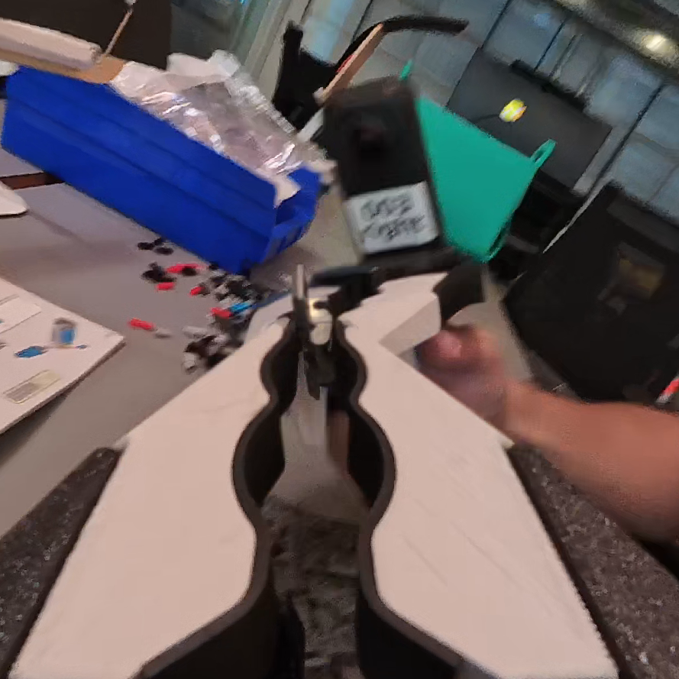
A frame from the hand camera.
Checking: how far is the grey table at column 68, row 254 from my camera right now?
476 millimeters

Checking: how far is the blue bin at column 147, row 166 from my camera right now?
587 millimeters

Which object lies further away from the lens, the spot at pixel column 506, row 510 or the spot at pixel column 215, row 253?
The spot at pixel column 215, row 253

What's the camera depth reading for the spot at pixel column 37, row 300?
391 millimeters

